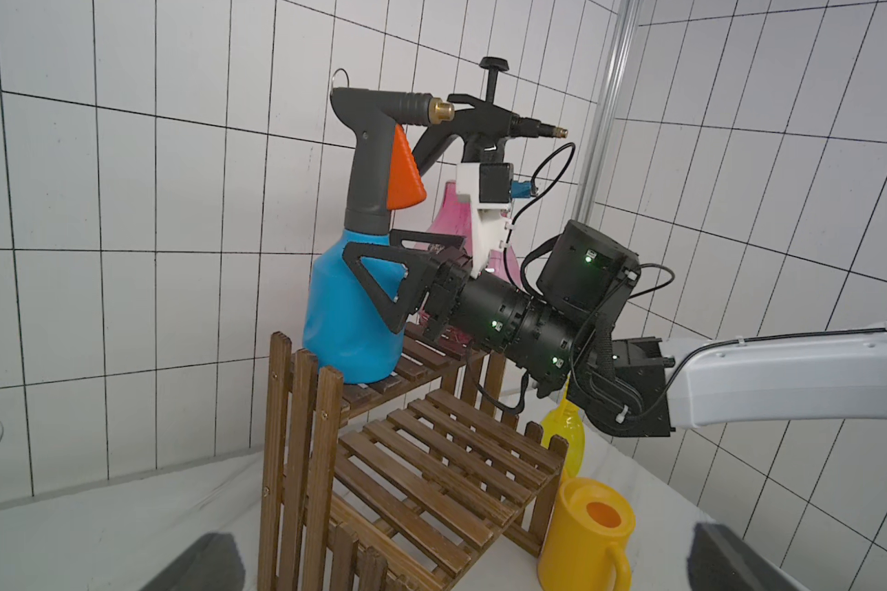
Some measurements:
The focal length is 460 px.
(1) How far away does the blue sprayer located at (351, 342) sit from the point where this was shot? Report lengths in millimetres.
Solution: 400
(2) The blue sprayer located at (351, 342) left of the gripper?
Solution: Yes.
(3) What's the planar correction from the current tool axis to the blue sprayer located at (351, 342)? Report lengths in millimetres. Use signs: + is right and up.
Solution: -80, -134
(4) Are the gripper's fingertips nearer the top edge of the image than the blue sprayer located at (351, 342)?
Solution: No.
